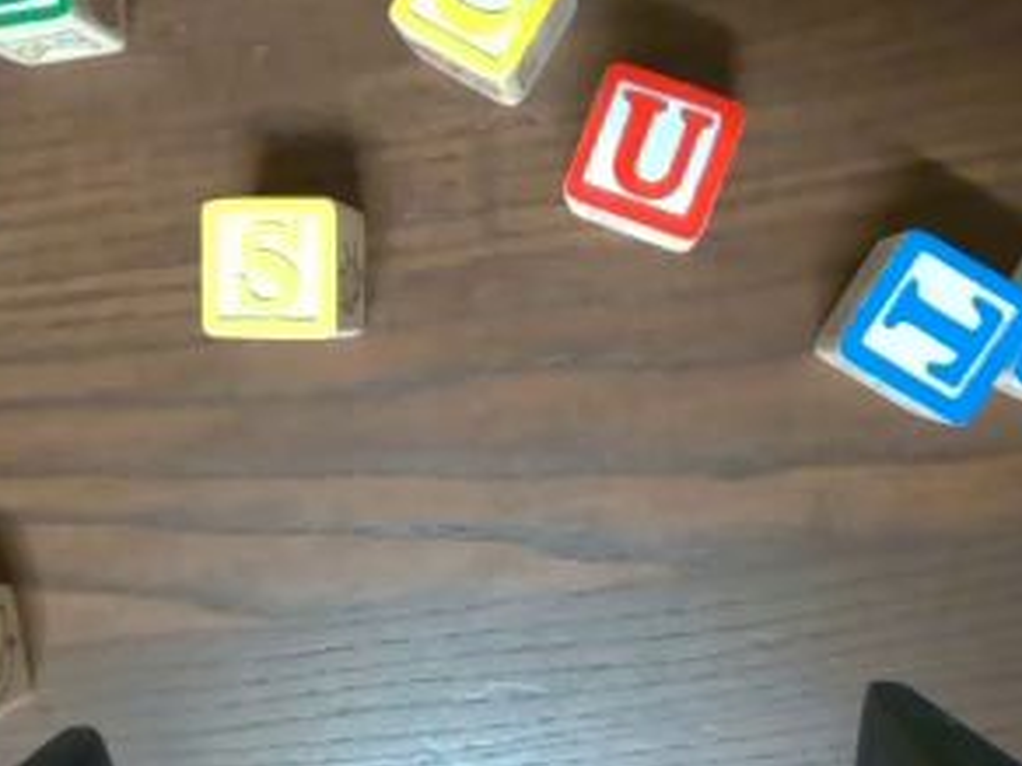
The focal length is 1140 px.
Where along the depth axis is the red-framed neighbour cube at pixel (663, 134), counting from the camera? Seen from the camera, the red-framed neighbour cube at pixel (663, 134) lies at a depth of 23.4 centimetres.
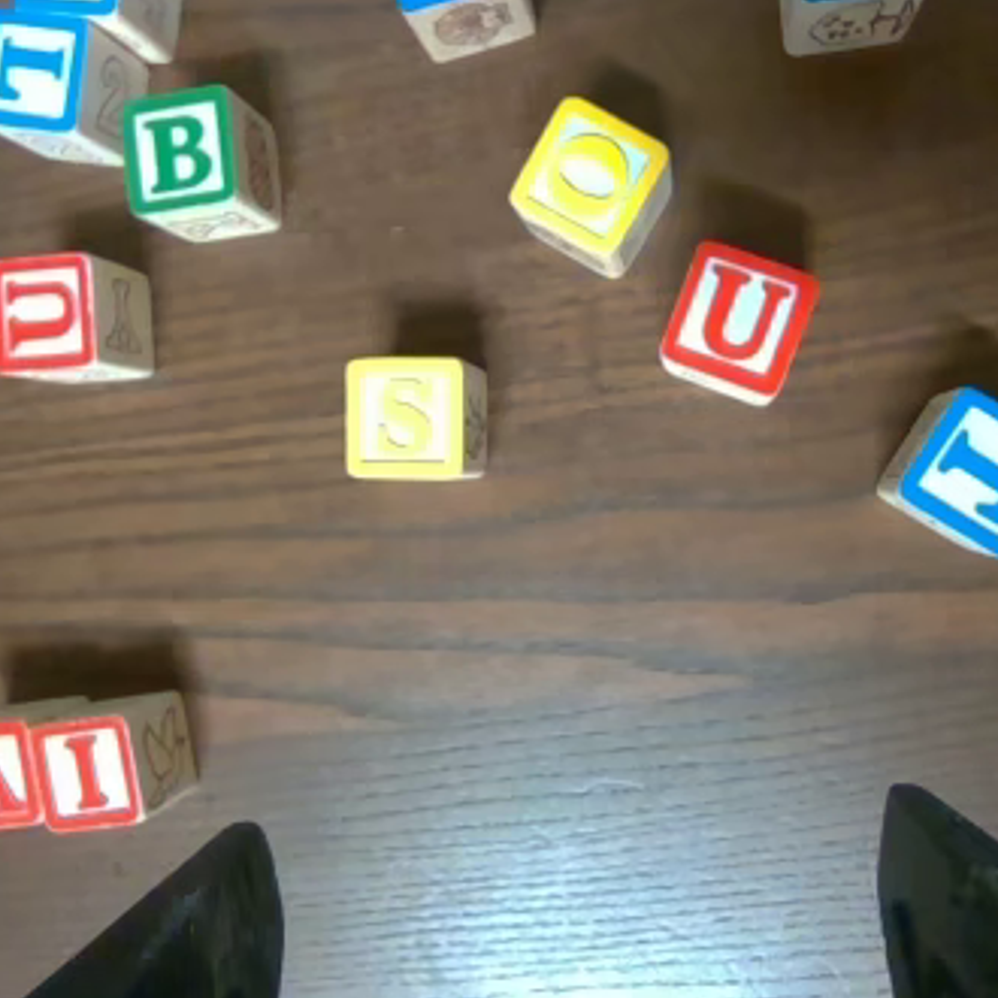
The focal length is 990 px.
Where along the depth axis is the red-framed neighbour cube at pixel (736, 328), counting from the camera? Seen from the camera, the red-framed neighbour cube at pixel (736, 328) lies at a depth of 23.3 centimetres.
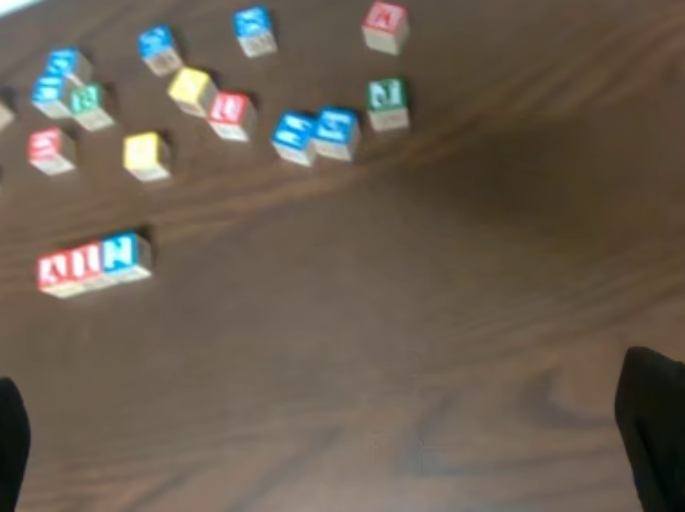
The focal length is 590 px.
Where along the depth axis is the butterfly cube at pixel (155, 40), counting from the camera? Seen from the camera, the butterfly cube at pixel (155, 40) lies at a depth of 55.8 centimetres.
